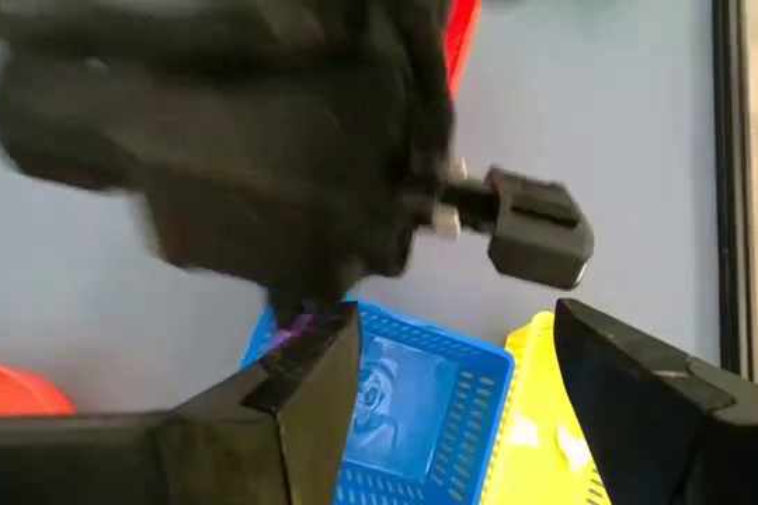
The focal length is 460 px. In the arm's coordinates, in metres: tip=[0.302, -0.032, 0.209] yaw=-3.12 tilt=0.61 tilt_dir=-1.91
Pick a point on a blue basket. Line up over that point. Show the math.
Blue basket: at (434, 379)
Spot straight below the gripper: (352, 340)
Gap right in the picture ≈ 0.058 m
Gap up in the picture ≈ -0.027 m
Picture right, in the arm's axes = (cos(yaw), sin(yaw)) = (cos(-3.12), sin(-3.12)) = (-1.000, -0.022)
Picture up, in the arm's axes = (-sin(yaw), cos(yaw)) = (0.022, -1.000)
Move = gap right × picture right + gap up × picture up = 0.058 × (-1.000, -0.022) + (-0.027) × (0.022, -1.000) = (-0.059, 0.026) m
Goal = tip + move = (0.302, -0.032) + (-0.059, 0.026) = (0.243, -0.006) m
Distance to move = √((-0.059)² + 0.026²) = 0.064 m
Already lined up (within 0.02 m)? 0.064 ≥ 0.02, so no
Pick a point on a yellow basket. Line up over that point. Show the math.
Yellow basket: at (543, 472)
Spot straight below the gripper: (352, 340)
Gap right in the picture ≈ 0.142 m
Gap up in the picture ≈ -0.094 m
Picture right, in the arm's axes = (cos(yaw), sin(yaw)) = (cos(-3.12), sin(-3.12)) = (-1.000, -0.022)
Picture up, in the arm's axes = (-sin(yaw), cos(yaw)) = (0.022, -1.000)
Move = gap right × picture right + gap up × picture up = 0.142 × (-1.000, -0.022) + (-0.094) × (0.022, -1.000) = (-0.144, 0.091) m
Goal = tip + move = (0.302, -0.032) + (-0.144, 0.091) = (0.158, 0.059) m
Distance to move = √((-0.144)² + 0.091²) = 0.170 m
Already lined up (within 0.02 m)? 0.170 ≥ 0.02, so no
